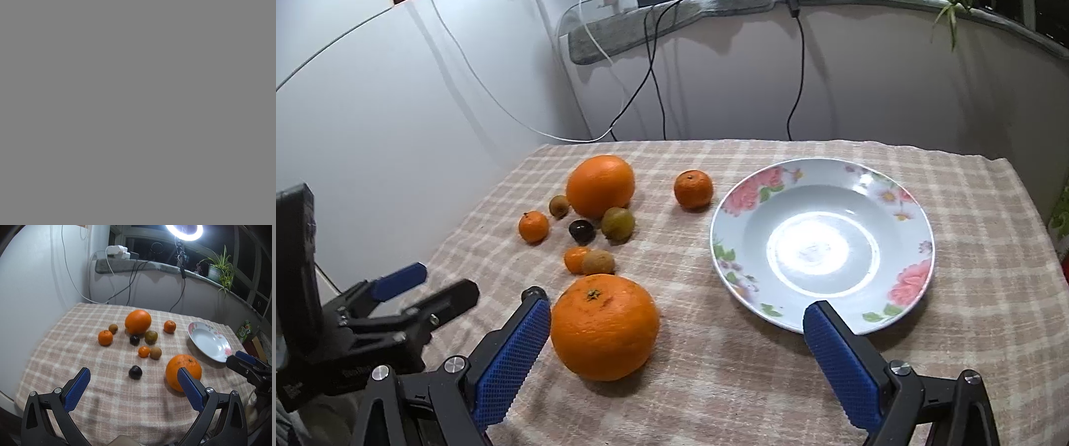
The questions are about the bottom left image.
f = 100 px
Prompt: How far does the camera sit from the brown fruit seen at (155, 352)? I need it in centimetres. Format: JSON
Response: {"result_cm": 21.8}

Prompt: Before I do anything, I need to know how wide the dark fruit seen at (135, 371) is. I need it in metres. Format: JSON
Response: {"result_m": 0.025}

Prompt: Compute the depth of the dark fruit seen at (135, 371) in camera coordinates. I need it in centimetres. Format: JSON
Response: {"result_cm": 18.1}

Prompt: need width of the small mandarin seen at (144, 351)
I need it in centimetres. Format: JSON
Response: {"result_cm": 2.6}

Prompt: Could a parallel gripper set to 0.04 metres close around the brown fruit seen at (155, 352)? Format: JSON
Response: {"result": true}

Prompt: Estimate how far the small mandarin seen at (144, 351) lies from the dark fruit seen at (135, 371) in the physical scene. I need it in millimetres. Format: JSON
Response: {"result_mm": 56}

